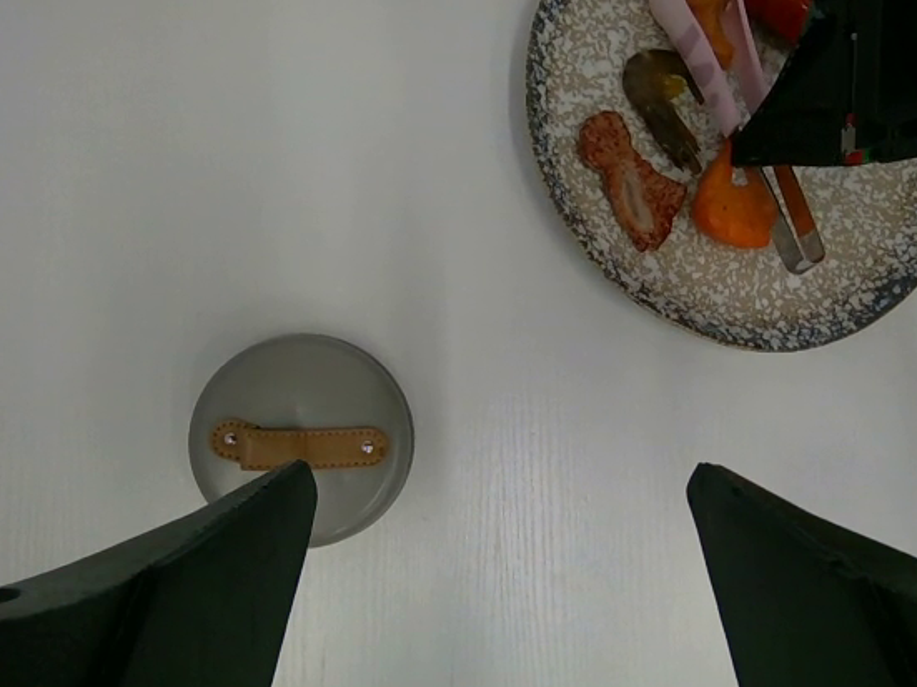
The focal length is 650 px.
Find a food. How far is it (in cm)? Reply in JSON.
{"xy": [643, 197], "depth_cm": 35.6}
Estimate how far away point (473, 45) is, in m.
0.354
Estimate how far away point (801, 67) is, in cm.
28.6
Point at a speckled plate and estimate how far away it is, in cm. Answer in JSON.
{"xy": [884, 217], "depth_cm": 39.3}
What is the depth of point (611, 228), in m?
0.358
